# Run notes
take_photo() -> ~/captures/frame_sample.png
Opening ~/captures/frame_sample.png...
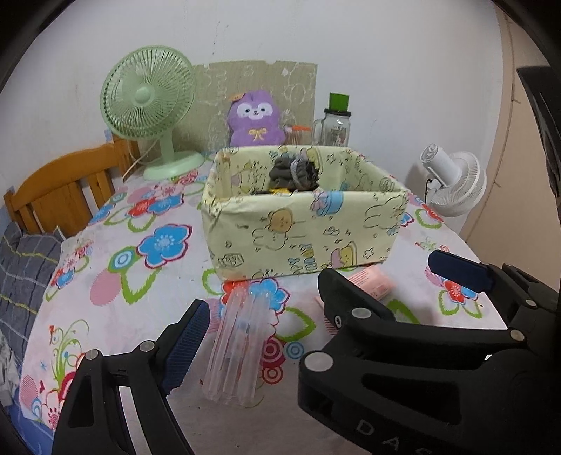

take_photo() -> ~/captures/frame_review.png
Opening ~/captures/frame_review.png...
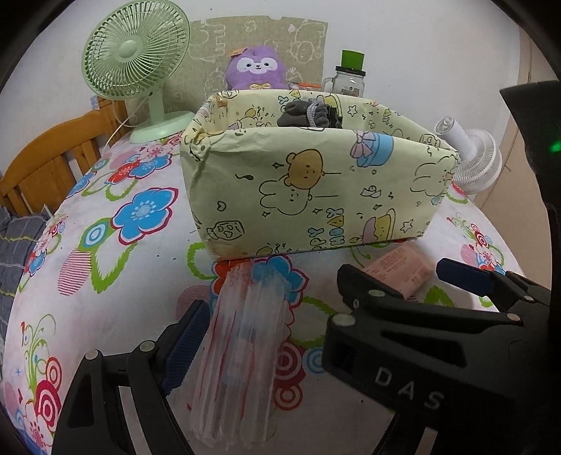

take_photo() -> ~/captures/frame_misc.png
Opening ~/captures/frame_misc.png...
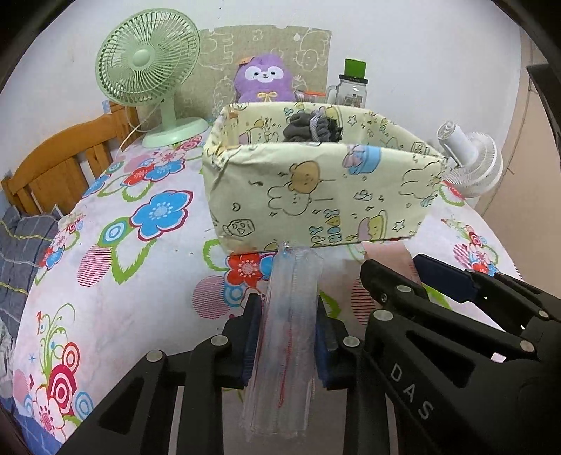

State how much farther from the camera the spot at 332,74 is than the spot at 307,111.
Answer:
The spot at 332,74 is 9.4 inches farther back.
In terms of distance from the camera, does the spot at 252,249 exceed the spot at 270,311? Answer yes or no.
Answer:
yes
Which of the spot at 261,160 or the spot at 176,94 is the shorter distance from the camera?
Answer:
The spot at 261,160, by the look of it.
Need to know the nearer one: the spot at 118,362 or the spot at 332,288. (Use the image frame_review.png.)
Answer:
That's the spot at 118,362.
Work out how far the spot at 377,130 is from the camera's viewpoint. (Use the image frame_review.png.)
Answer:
Depth: 8.3 inches.
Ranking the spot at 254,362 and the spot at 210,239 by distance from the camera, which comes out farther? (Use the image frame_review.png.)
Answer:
That's the spot at 210,239.
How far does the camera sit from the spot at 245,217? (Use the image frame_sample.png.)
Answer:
6.4 inches from the camera.
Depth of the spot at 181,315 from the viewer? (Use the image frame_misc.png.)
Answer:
About 5.7 inches from the camera.
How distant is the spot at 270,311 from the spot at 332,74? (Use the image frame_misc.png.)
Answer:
I'd say 25.7 inches.
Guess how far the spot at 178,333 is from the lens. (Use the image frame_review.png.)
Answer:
Approximately 3.2 inches.
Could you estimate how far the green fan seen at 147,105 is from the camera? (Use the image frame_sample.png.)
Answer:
11.5 inches or so.
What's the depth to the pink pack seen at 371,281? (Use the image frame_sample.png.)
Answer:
It's about 8.4 inches away.
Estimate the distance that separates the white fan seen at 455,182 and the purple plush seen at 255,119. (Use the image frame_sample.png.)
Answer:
Around 27.7 inches, point to point.
